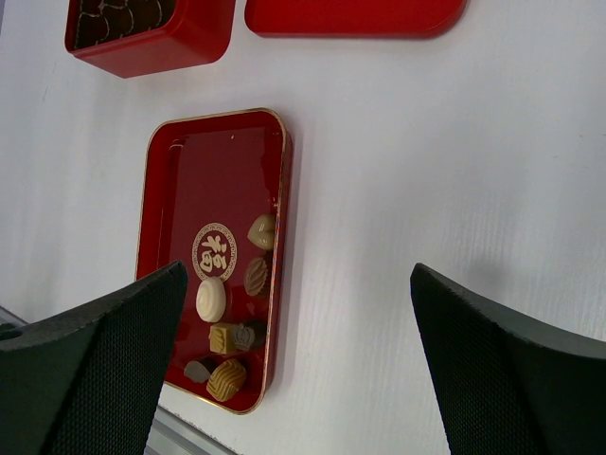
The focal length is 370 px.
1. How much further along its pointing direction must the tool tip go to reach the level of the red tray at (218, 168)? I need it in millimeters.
172 mm in the pointing direction.
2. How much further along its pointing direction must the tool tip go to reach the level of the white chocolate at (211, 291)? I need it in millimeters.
78 mm in the pointing direction.
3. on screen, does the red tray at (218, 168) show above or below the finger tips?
The red tray at (218, 168) appears above the finger tips in the frame.
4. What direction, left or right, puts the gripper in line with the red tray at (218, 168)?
Left, no doubt.
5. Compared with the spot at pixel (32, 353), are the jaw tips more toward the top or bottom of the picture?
The jaw tips are closer to the top edge than the spot at pixel (32, 353).
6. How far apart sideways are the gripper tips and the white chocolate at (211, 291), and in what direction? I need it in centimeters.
That's 7.6 cm to the left.
